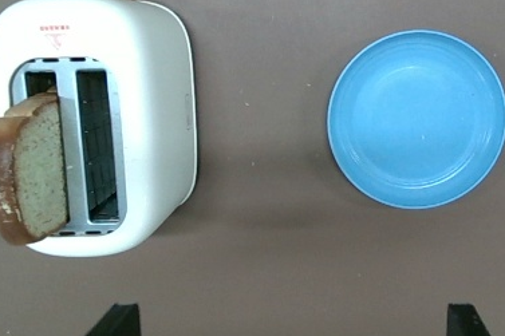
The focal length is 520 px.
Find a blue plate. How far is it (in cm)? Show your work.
Position in the image: (418, 113)
Opposite edges: (417, 30), (417, 208)
Span in pixels = 208 - 30 = 178 px
True span ≈ 19.9 cm
Depth = focal length × true span / span in pixels = 520 × 19.9 / 178 = 58.1 cm
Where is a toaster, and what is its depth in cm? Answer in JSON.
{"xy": [114, 55], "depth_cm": 41.6}
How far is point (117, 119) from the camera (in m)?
0.424
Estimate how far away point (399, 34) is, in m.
0.553
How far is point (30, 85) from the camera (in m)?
0.427
